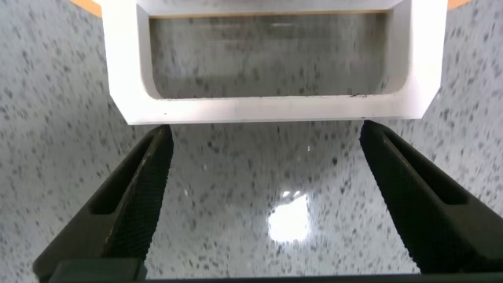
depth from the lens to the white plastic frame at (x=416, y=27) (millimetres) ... 109
